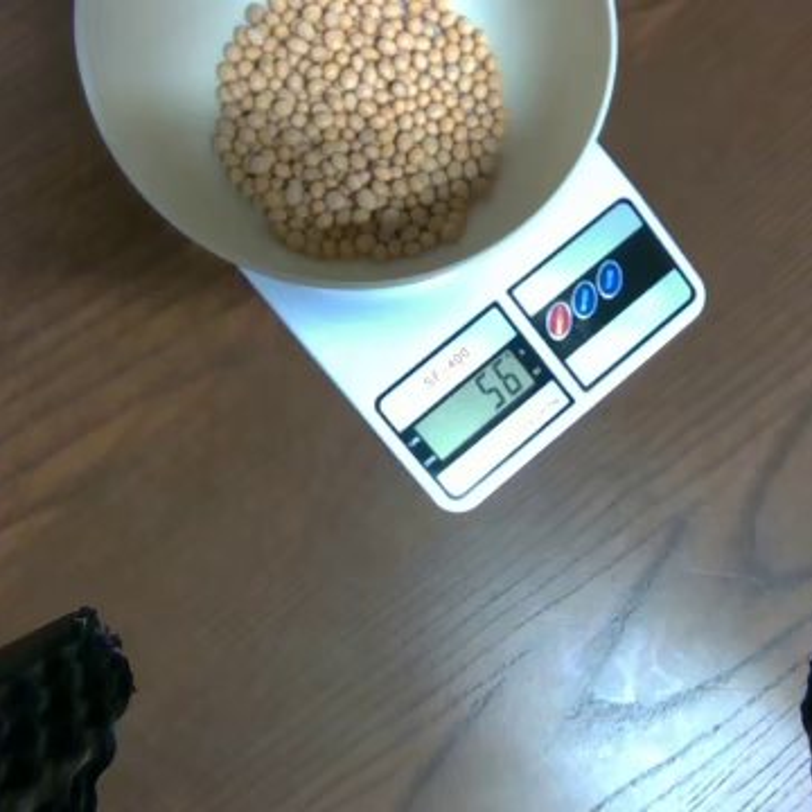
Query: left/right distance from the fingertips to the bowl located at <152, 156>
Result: 10 cm to the left
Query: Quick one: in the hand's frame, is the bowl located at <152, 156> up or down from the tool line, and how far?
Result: 4 cm up
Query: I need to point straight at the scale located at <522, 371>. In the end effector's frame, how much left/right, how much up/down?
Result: 2 cm to the right, 5 cm down
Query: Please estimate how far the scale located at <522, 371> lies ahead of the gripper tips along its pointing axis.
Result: 22 cm
